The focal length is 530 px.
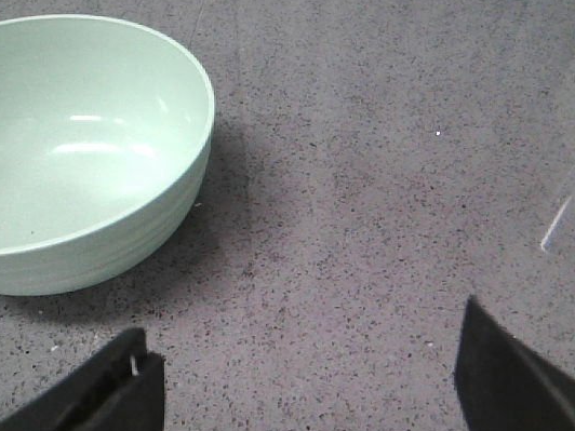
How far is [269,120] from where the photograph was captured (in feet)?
1.424

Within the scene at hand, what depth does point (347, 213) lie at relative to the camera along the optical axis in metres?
0.375

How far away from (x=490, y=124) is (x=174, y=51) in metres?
0.264

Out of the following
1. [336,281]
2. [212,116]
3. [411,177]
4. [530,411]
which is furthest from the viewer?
[411,177]

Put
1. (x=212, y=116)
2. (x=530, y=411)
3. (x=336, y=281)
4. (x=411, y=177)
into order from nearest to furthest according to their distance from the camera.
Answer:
(x=530, y=411)
(x=212, y=116)
(x=336, y=281)
(x=411, y=177)

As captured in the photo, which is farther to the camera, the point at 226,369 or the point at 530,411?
the point at 226,369

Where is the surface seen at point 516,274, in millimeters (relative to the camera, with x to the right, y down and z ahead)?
(149, 39, 347)

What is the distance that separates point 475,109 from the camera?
1.488ft

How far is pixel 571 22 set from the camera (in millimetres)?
549

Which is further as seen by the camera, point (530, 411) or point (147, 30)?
point (147, 30)

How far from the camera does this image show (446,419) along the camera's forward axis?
28.7 centimetres

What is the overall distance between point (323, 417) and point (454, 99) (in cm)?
30.0

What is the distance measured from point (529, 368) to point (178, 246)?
28.6 centimetres

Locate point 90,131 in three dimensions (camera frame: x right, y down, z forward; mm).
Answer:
(-140, -60, 383)

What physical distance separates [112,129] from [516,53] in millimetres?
377

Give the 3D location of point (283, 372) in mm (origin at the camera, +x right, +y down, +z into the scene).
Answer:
(-2, 88, 300)

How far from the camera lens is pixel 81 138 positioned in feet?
1.253

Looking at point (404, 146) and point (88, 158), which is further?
point (404, 146)

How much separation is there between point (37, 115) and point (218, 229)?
5.88 inches

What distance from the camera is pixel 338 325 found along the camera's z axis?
1.048ft

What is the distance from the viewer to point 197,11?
52.8 cm

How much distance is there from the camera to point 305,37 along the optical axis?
0.512m

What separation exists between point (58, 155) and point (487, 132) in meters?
0.330
